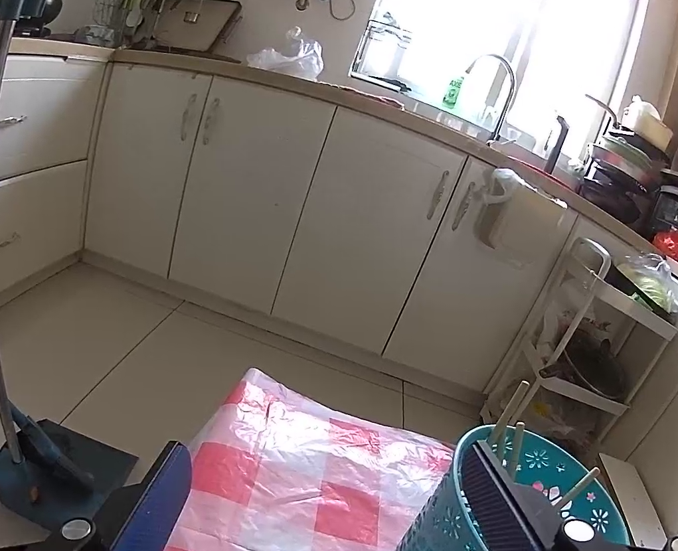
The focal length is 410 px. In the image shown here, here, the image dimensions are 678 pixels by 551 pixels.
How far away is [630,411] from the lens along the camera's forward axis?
940mm

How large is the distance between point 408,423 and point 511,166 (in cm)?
78.0

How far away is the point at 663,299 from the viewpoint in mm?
835

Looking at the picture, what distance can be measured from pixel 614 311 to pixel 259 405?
1138 mm

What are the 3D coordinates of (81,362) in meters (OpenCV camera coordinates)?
(-0.671, 0.203, 0.897)

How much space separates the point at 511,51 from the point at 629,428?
1.470 m

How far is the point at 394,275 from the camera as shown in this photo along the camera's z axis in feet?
3.820

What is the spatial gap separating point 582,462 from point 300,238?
1102 mm

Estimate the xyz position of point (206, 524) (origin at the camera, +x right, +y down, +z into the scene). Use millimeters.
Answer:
(-97, 177, 244)

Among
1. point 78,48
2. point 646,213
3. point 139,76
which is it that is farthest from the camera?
point 646,213

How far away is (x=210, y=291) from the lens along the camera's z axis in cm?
126.7

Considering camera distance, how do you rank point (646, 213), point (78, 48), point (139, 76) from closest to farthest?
1. point (78, 48)
2. point (139, 76)
3. point (646, 213)

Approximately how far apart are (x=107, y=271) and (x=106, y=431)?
0.731 metres

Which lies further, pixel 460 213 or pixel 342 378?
pixel 342 378

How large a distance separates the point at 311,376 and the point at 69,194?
3.208 ft

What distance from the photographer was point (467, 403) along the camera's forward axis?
127.9cm

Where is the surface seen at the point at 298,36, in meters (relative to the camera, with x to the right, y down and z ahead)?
(-0.126, -0.818, 1.213)

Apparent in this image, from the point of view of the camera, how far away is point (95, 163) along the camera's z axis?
1.149 meters

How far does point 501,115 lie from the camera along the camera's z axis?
138.6 centimetres

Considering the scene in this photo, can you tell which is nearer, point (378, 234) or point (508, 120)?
point (378, 234)

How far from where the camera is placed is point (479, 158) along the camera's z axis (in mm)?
1018

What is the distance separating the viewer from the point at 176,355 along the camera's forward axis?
1061 mm

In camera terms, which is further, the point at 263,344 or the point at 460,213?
the point at 263,344
